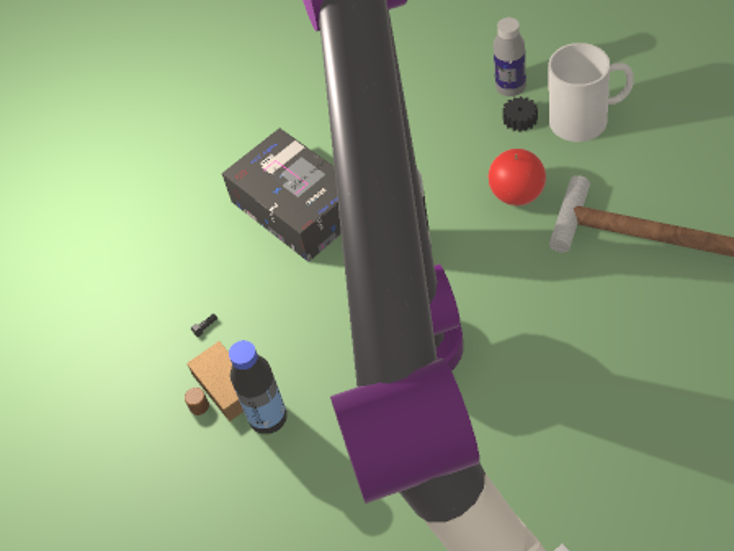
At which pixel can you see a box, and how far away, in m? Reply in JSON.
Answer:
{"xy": [288, 193], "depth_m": 1.543}

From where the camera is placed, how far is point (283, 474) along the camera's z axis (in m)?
1.381

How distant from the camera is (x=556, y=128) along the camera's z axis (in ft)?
5.301

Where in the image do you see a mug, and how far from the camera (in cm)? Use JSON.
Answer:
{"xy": [586, 102], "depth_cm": 155.0}

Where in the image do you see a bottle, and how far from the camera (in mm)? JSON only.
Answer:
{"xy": [257, 388], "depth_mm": 1331}

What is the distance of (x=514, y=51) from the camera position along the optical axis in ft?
5.284

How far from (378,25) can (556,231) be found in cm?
59.5

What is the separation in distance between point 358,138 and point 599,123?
2.493ft

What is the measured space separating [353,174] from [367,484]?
244 mm

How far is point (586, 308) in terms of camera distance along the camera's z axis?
145.9cm

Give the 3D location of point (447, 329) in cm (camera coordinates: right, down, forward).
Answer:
(9.3, 6.3, 136.9)

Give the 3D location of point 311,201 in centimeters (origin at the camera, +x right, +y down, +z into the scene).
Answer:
(-7.2, -9.6, 153.0)

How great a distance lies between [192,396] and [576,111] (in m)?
0.629

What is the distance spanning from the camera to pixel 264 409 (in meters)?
1.368

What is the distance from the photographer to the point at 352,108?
3.058 ft

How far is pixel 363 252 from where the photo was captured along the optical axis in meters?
0.873

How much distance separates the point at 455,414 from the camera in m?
0.798
